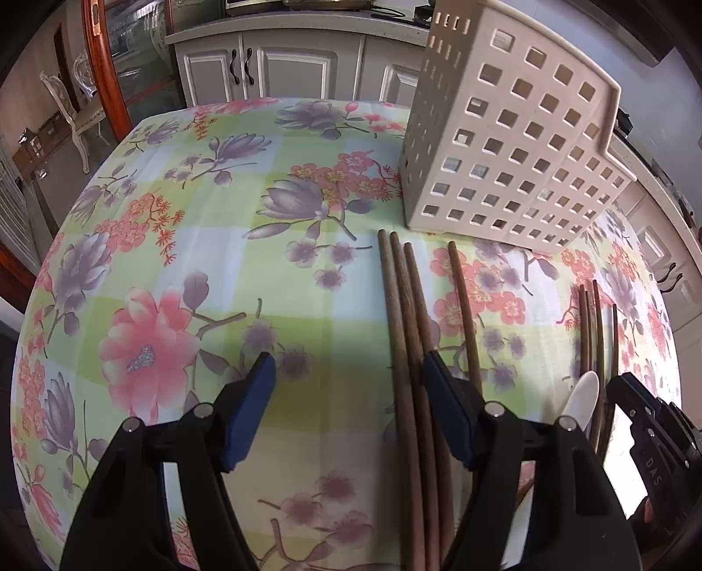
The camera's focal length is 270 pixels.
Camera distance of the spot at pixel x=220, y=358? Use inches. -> 4.9 inches.
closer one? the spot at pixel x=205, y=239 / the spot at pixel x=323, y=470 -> The spot at pixel x=323, y=470.
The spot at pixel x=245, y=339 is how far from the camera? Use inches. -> 5.1 inches.
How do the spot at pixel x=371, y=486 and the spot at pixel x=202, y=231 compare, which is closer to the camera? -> The spot at pixel x=371, y=486.
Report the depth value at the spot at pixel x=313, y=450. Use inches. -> 4.3 inches.
